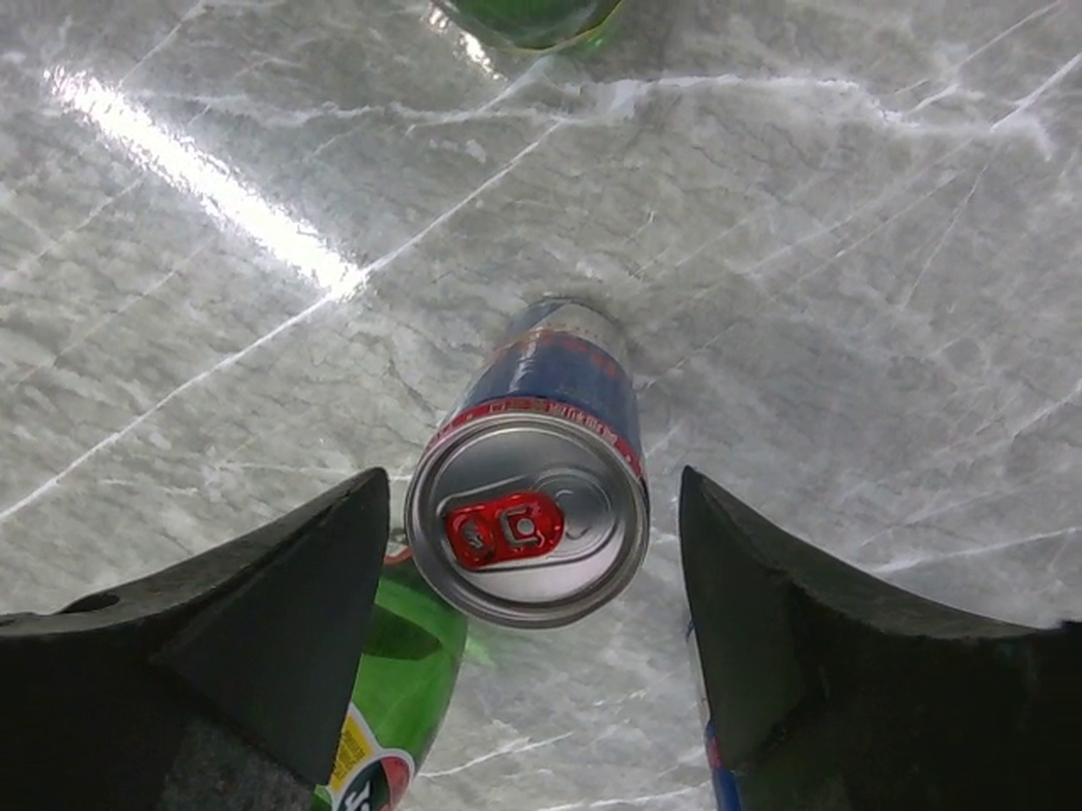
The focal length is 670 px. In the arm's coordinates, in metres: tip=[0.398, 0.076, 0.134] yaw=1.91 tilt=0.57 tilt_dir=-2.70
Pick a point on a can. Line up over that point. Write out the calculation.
Can: pixel (528, 507)
Where the gripper would land: (529, 484)
Error right in the image ≈ 0.002 m
Error up in the image ≈ 0.002 m
Image right, in the arm's axes = (cos(yaw), sin(yaw)) = (cos(1.91), sin(1.91)) = (-0.333, 0.943)
Image up, in the arm's axes = (-sin(yaw), cos(yaw)) = (-0.943, -0.333)
Move = error right * image right + error up * image up = 0.002 * (-0.333, 0.943) + 0.002 * (-0.943, -0.333) = (-0.003, 0.001) m
New position = tip + move = (0.398, 0.076) + (-0.003, 0.001) = (0.395, 0.077) m
Distance to move = sqrt((-0.003)^2 + 0.001^2) = 0.003 m
Lined up to begin with (within 0.02 m)? 0.003 < 0.02, so yes
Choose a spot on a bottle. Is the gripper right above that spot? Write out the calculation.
Bottle: pixel (415, 642)
Where the gripper would land: (529, 484)
Error right in the image ≈ -0.048 m
Error up in the image ≈ -0.090 m
Image right, in the arm's axes = (cos(yaw), sin(yaw)) = (cos(1.91), sin(1.91)) = (-0.333, 0.943)
Image up, in the arm's axes = (-sin(yaw), cos(yaw)) = (-0.943, -0.333)
Move = error right * image right + error up * image up = -0.048 * (-0.333, 0.943) + (-0.090) * (-0.943, -0.333) = (0.101, -0.015) m
New position = tip + move = (0.398, 0.076) + (0.101, -0.015) = (0.499, 0.061) m
Distance to move = sqrt(0.101^2 + (-0.015)^2) = 0.102 m
Lined up (within 0.02 m)? 0.102 >= 0.02, so no
